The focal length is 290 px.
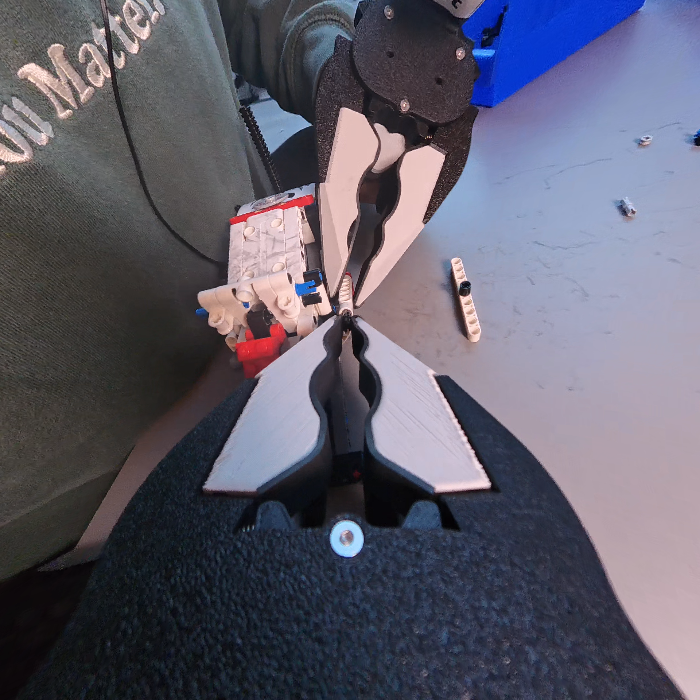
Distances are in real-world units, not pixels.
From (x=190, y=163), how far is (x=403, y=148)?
0.425ft

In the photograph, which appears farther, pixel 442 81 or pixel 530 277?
pixel 530 277

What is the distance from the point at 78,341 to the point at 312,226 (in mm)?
132

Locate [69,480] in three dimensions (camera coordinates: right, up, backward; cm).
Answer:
(-15.8, -7.3, -16.6)

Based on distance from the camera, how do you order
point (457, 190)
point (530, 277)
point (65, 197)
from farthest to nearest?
1. point (457, 190)
2. point (530, 277)
3. point (65, 197)

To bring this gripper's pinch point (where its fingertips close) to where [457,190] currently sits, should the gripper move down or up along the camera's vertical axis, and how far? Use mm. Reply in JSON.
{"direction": "up", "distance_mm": 135}

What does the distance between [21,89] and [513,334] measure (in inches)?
9.88

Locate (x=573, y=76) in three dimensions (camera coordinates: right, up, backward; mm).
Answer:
(252, 309, -331)

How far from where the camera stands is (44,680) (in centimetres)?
4.0

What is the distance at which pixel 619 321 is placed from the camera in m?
0.173

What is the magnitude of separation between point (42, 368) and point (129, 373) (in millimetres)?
48

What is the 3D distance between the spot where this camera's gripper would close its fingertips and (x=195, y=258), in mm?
111

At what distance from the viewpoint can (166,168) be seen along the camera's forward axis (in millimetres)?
157

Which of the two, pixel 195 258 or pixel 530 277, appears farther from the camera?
pixel 530 277

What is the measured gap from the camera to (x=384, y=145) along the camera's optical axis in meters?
0.184

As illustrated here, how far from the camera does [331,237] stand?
17.0 cm

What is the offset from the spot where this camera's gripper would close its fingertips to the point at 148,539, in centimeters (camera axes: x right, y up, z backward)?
(-3.8, -5.0, 9.8)

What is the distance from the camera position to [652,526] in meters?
0.124

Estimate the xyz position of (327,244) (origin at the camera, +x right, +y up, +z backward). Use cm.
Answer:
(-1.3, 6.2, -17.1)

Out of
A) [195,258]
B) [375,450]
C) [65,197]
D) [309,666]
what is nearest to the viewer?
[309,666]

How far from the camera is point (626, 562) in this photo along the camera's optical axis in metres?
0.120

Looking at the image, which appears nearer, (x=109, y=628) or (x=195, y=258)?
(x=109, y=628)

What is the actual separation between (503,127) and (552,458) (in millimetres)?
341

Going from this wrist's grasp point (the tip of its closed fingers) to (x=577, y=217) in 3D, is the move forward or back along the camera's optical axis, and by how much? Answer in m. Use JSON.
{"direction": "forward", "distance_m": 0.070}

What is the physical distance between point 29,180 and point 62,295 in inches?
1.69

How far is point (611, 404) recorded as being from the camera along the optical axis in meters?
0.152

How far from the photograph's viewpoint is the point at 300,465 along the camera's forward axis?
6.8 centimetres
